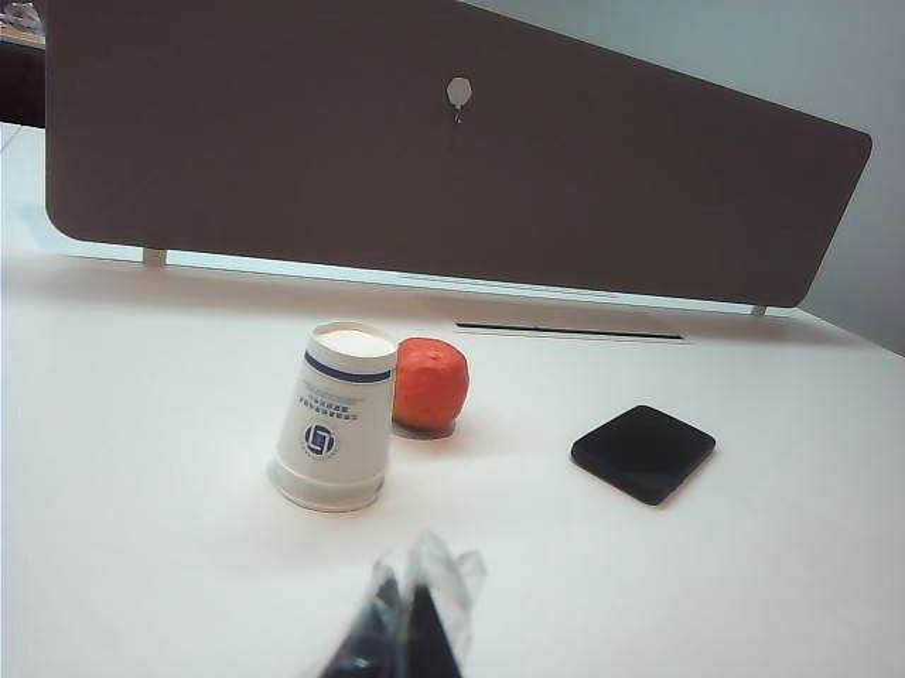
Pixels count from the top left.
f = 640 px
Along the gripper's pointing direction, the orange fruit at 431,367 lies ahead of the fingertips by 0.34 m.
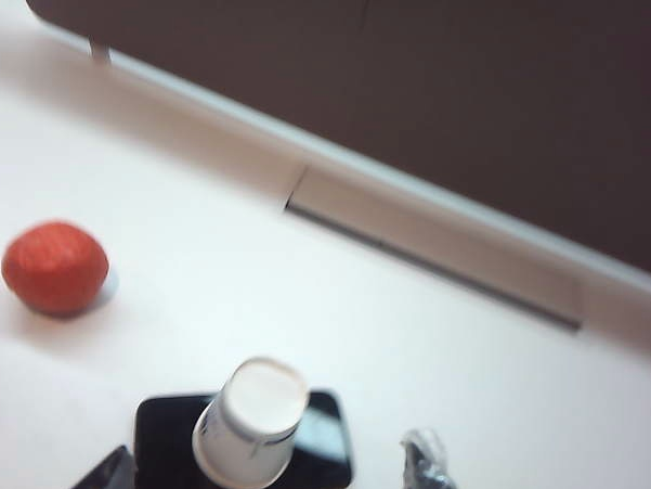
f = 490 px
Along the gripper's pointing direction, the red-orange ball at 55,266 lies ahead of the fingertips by 0.25 m.
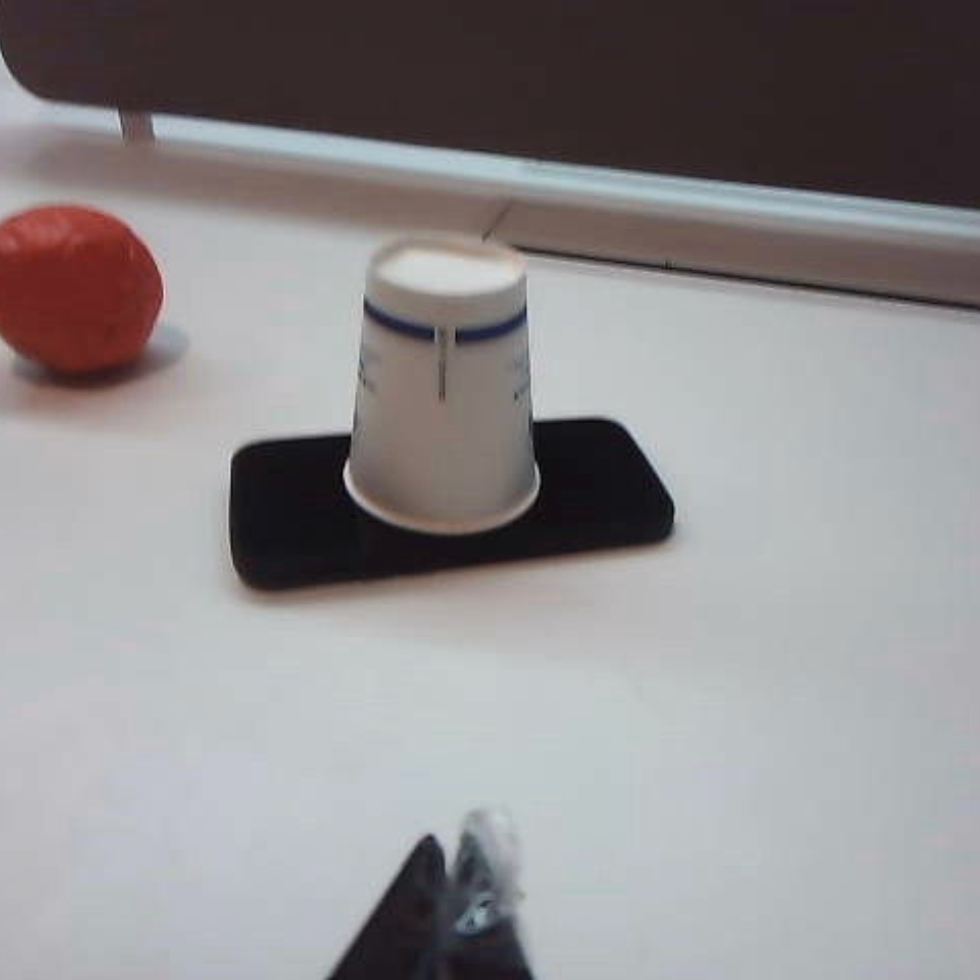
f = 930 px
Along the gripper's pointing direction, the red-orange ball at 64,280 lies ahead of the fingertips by 0.31 m.
